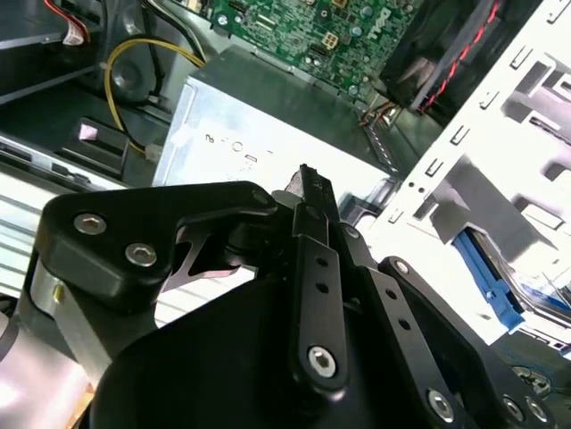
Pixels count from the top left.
In this image, which is closer: the surface at [99, 29] or the power supply at [258, 121]?
A. the surface at [99, 29]
B. the power supply at [258, 121]
=> B
In this image, which is closer: the surface at [566, 257] or the surface at [190, 412]?
A. the surface at [566, 257]
B. the surface at [190, 412]
=> B
In this image, which is closer: the surface at [448, 267] or the surface at [17, 189]?
A. the surface at [448, 267]
B. the surface at [17, 189]
=> B
In this image, which is closer: the surface at [378, 109] or the surface at [494, 58]?
A. the surface at [494, 58]
B. the surface at [378, 109]
=> A
How far is the surface at [378, 109] located from the power supply at [258, 121]?
A. 12.9 cm
B. 7.7 cm
C. 21.6 cm
=> A
